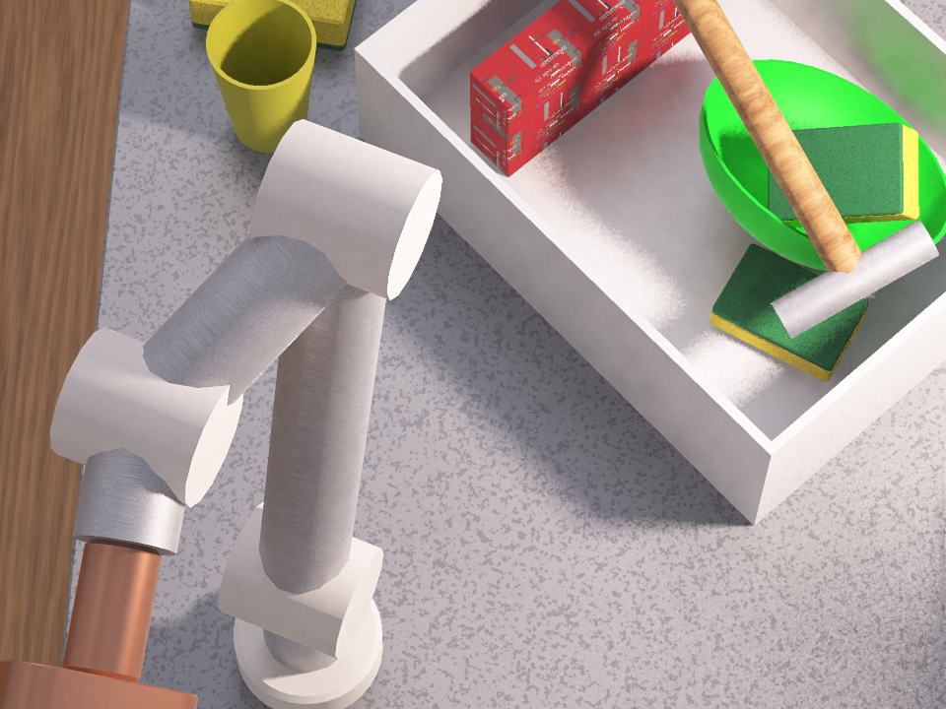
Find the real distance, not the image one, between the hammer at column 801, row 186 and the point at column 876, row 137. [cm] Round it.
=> Just about 8 cm.
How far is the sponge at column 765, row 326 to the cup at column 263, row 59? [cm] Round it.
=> Looks like 40 cm.
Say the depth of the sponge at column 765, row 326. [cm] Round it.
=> 205 cm, roughly.
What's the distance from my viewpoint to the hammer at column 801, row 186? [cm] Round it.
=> Somewhere near 196 cm.
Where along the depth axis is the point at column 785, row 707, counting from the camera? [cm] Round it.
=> Roughly 196 cm.
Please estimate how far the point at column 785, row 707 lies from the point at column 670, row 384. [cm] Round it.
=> Straight line: 22 cm.
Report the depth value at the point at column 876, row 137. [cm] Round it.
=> Estimated at 200 cm.
